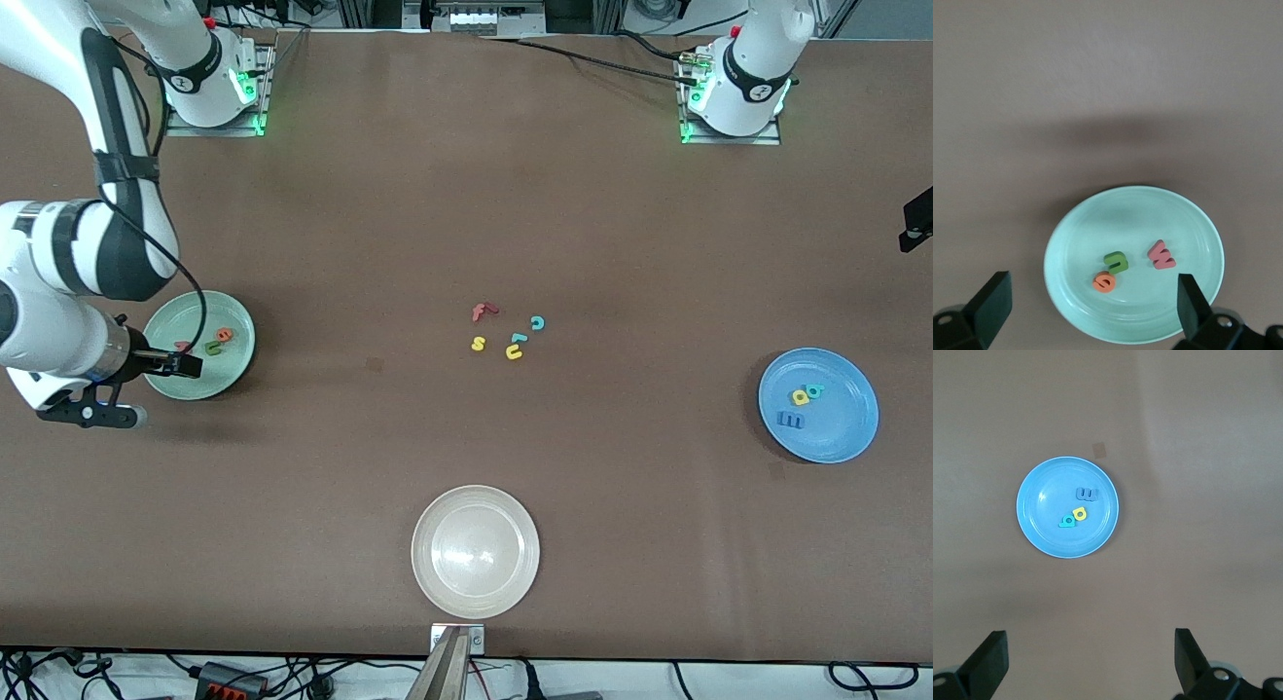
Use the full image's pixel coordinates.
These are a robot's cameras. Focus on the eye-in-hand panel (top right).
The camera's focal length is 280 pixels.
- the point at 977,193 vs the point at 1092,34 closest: point at 1092,34
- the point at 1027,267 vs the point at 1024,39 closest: point at 1024,39
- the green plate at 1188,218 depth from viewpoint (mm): 311
